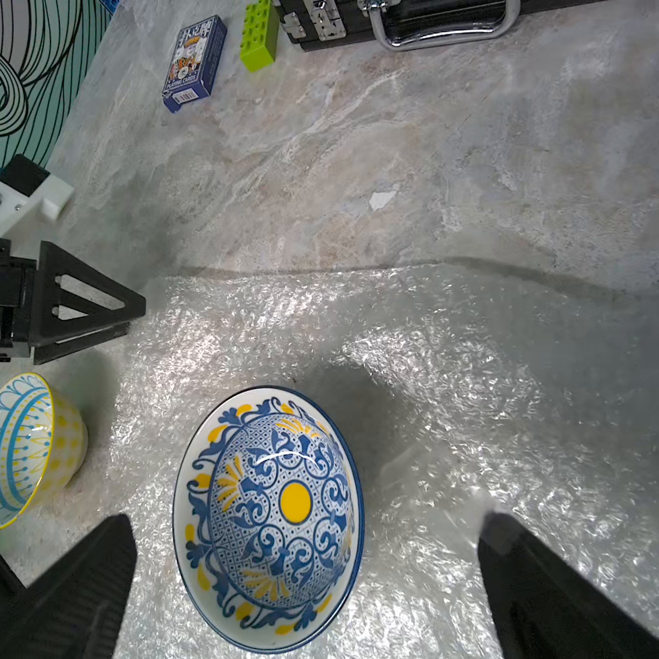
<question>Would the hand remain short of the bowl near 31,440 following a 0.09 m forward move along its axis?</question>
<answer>Yep</answer>
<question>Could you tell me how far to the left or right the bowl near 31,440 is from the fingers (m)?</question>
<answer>Left by 0.263 m</answer>
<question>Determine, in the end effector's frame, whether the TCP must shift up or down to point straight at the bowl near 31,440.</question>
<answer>Down</answer>
